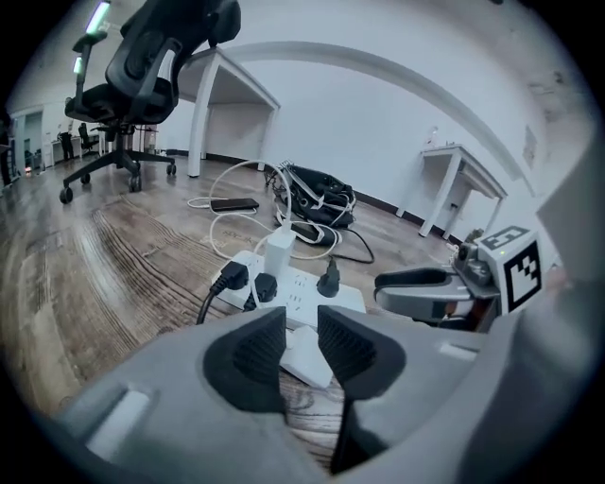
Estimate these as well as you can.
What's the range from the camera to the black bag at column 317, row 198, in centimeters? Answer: approx. 49.3 centimeters
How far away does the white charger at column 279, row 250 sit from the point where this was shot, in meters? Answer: approx. 0.179 meters
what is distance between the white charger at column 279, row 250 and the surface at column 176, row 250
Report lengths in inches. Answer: approx. 8.7 inches
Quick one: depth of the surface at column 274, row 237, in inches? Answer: approx. 7.4 inches
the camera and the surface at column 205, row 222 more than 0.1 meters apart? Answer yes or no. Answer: yes
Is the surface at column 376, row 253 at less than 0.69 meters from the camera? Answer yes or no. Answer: yes
